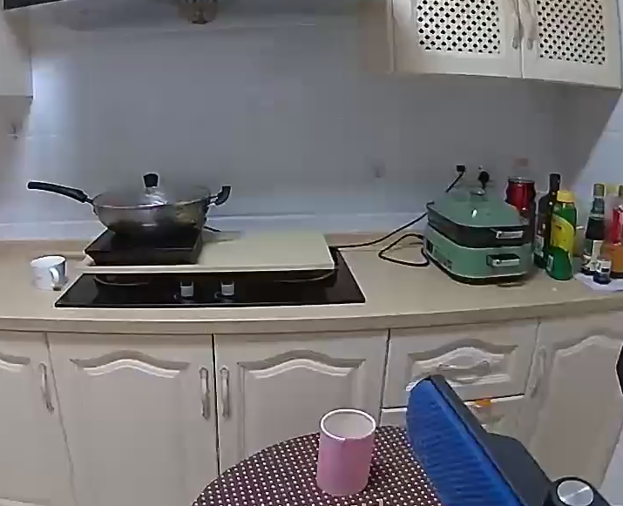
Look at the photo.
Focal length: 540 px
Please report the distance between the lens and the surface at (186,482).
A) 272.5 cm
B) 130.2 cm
B
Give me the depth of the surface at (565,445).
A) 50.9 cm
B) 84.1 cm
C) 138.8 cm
C
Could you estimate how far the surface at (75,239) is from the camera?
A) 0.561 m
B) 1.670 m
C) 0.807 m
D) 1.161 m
B
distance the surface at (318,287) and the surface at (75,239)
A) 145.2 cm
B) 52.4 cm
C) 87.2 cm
C
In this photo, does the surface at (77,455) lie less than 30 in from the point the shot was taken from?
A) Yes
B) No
B
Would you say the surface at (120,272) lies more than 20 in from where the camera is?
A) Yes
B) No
A
